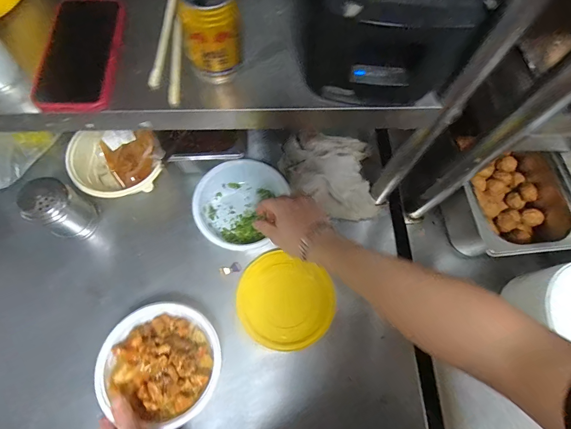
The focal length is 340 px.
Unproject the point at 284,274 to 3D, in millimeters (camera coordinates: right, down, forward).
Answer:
(-2, 101, 568)

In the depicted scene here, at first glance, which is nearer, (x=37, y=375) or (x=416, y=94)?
(x=416, y=94)

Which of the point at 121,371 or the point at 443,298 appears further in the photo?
the point at 121,371

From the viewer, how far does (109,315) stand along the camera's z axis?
57.5 cm

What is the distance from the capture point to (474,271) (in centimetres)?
72.1

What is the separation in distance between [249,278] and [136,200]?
27.1cm

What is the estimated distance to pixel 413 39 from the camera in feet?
1.041

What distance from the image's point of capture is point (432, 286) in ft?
1.189

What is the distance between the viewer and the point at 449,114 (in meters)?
0.419

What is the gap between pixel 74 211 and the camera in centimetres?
56.8

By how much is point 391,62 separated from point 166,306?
458mm

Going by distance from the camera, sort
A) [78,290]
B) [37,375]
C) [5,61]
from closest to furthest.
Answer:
[5,61]
[37,375]
[78,290]

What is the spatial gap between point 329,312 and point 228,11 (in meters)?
0.447

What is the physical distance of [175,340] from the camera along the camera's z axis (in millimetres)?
501

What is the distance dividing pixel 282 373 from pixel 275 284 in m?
0.159

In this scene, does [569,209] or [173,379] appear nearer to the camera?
[173,379]

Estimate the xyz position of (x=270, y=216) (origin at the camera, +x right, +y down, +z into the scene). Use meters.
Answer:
(-0.020, 0.002, 0.471)

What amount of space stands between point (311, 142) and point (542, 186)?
0.415m

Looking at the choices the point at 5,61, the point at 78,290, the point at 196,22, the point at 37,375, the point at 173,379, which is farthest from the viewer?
the point at 78,290

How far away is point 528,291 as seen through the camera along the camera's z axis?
60.9 centimetres

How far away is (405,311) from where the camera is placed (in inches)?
14.84

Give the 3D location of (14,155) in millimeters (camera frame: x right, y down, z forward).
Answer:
(-489, -106, 606)

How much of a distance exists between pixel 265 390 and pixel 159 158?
433 mm
